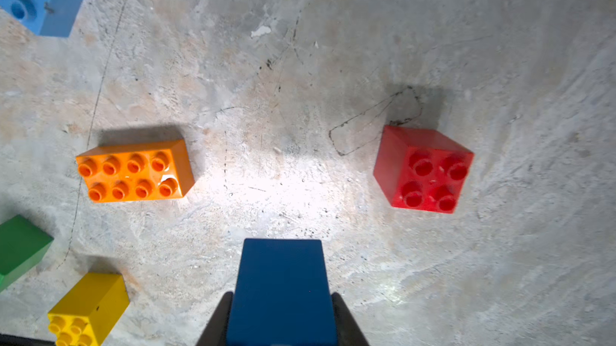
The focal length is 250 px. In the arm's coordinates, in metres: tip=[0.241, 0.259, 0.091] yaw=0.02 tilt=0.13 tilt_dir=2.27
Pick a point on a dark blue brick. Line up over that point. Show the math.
Dark blue brick: pixel (280, 276)
Spot straight below the gripper: (280, 307)
Offset right in the image ~ 0.000 m
Offset up in the image ~ 0.016 m
Image right, in the arm's axes = (cos(yaw), sin(yaw)) = (cos(0.02), sin(0.02)) = (1.000, 0.020)
Image up, in the arm's axes = (-sin(yaw), cos(yaw)) = (-0.020, 1.000)
Move = offset right * image right + offset up * image up = 0.000 * (1.000, 0.020) + 0.016 * (-0.020, 1.000) = (0.000, 0.016) m
Goal = tip + move = (0.241, 0.259) + (0.000, 0.016) = (0.241, 0.275) m
Distance to move = sqrt(0.000**2 + 0.016**2) = 0.016 m
Lined up already (within 0.02 m)? 0.016 < 0.02, so yes
